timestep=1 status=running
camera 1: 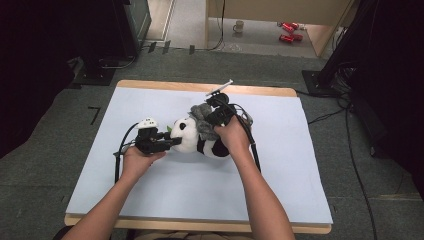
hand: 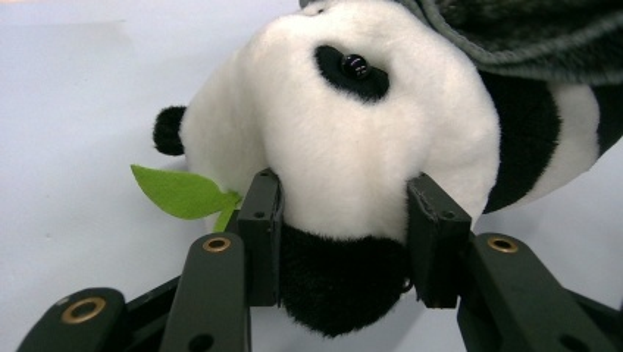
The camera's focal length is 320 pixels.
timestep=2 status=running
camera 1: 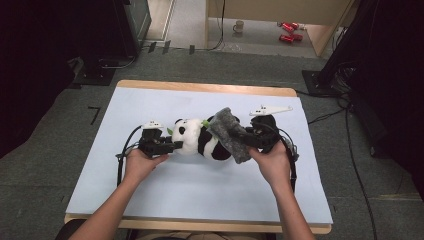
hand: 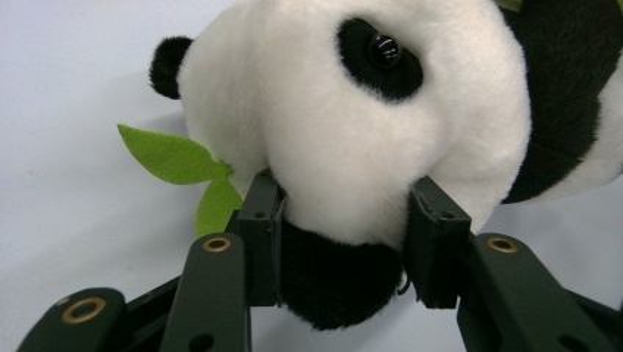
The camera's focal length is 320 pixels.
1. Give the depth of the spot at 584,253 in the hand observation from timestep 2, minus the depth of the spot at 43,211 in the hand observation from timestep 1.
7.8 centimeters
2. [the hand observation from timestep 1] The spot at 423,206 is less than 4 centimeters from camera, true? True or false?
false
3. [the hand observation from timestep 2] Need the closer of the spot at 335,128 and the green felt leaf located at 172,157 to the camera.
the spot at 335,128
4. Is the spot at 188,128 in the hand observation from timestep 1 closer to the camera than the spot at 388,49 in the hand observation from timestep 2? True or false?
false
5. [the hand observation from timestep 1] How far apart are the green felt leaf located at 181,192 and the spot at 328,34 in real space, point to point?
roughly 7.1 centimeters
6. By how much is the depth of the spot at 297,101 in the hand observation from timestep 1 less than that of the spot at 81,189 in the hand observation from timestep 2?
4.4 centimeters
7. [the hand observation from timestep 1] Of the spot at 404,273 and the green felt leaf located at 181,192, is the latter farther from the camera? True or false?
true
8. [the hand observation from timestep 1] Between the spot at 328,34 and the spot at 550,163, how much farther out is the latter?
roughly 3.4 centimeters
